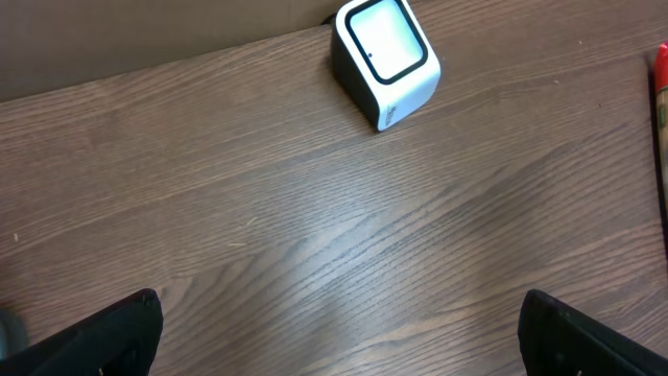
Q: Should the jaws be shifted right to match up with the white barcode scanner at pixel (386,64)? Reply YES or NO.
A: YES
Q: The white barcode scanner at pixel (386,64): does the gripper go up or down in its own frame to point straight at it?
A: up
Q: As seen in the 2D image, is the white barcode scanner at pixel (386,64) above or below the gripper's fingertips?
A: above
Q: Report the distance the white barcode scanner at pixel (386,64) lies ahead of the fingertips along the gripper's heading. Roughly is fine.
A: 30 cm
